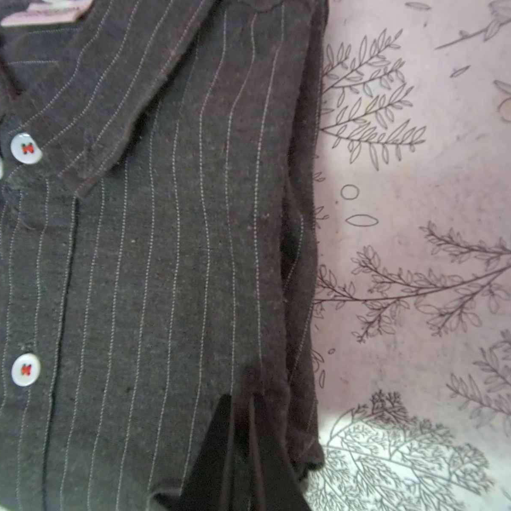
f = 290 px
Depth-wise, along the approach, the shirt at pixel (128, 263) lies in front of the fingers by 4.1 cm.
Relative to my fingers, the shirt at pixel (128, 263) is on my left.
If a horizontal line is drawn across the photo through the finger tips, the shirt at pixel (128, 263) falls above it.
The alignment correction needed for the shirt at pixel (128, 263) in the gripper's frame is 4.5 cm to the left and 3.0 cm up.
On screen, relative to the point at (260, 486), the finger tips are higher.
